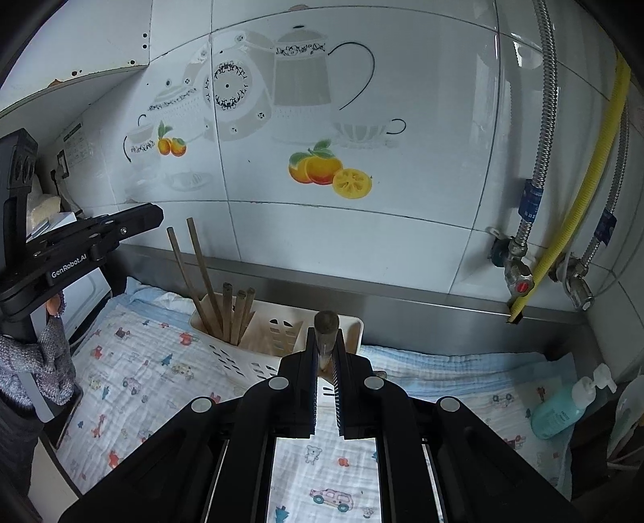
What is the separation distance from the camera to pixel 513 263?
22.1 cm

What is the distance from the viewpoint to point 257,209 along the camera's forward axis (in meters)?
0.324

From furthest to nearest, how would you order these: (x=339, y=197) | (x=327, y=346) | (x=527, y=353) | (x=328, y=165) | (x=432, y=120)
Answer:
(x=527, y=353) → (x=339, y=197) → (x=328, y=165) → (x=432, y=120) → (x=327, y=346)

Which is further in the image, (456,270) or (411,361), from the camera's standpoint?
(411,361)

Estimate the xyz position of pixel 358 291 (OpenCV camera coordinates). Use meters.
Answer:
(0.051, 0.024, 0.340)

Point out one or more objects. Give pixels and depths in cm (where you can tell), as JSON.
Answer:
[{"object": "basket", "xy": [282, 342], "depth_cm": 31.7}, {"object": "yellow hose", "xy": [584, 201]}, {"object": "grey knit sleeve", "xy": [44, 362]}, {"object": "cartoon-print cloth", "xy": [161, 382], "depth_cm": 32.5}, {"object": "teal soap bottle", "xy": [560, 414]}]

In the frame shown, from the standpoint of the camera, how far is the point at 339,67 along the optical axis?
0.615 feet

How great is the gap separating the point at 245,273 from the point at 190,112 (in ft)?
0.850

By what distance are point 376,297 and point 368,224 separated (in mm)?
101

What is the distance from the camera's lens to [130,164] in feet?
1.043

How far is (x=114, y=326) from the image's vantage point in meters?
0.404

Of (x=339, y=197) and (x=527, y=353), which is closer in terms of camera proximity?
(x=339, y=197)

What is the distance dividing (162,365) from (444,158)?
0.515 m

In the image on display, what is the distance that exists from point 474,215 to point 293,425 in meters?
0.288

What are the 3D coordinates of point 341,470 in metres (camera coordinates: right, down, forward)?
(0.026, 0.249, 0.241)

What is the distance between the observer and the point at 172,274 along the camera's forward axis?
0.432 meters

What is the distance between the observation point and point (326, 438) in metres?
0.278

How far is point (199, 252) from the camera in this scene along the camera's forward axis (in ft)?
0.882
